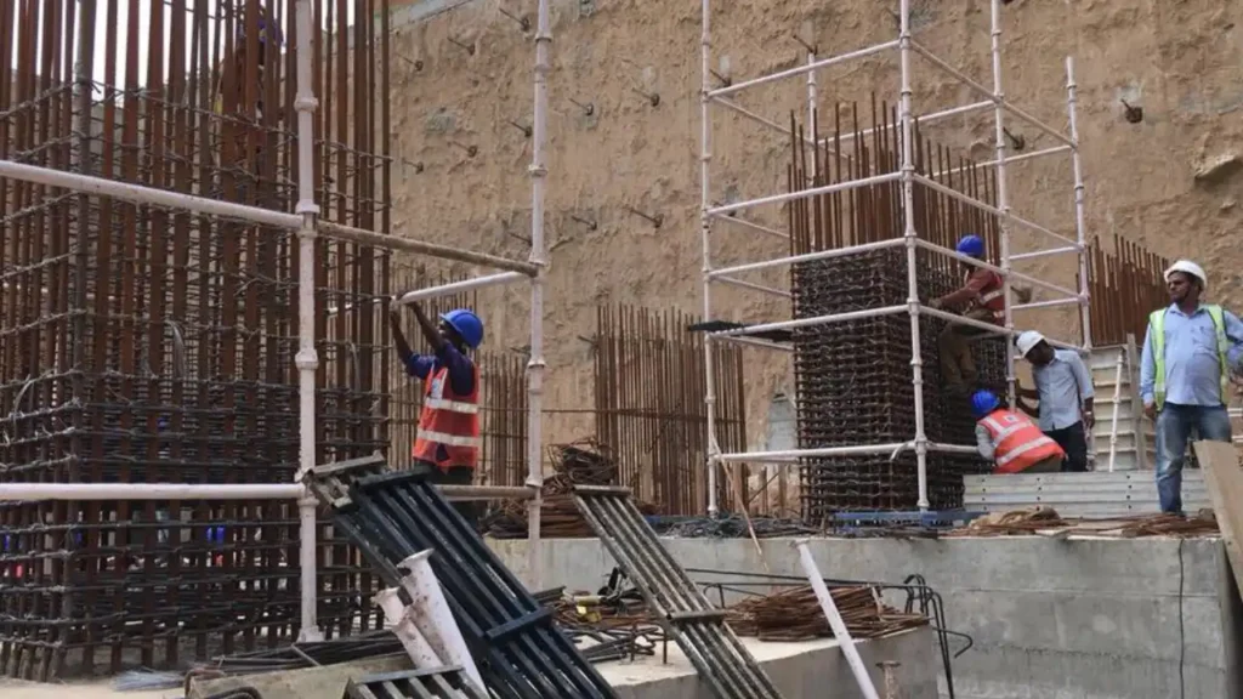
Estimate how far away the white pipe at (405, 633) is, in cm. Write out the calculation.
Edge pixels: (382, 589), (434, 668)
Real size ≈ 30.7 cm
Size in the image = sqrt((434 - 382)^2 + (668 - 589)^2) = 95 px
Focal length ≈ 1210 px
Distance = focal length * real size / size in the image = 1210 * 30.7 / 95 = 391.0 cm
